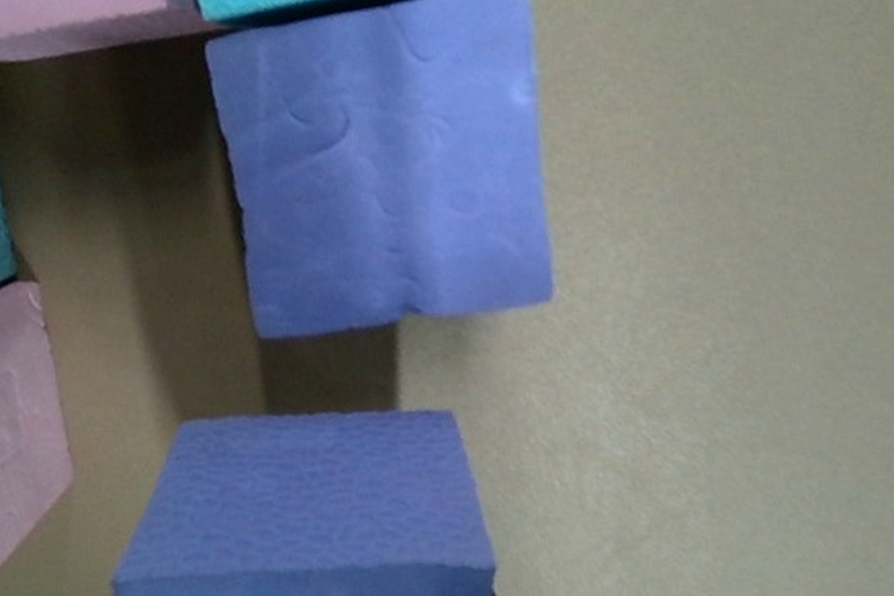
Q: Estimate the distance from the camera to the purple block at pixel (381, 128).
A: 147 millimeters.
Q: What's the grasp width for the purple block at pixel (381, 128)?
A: 57 millimeters.
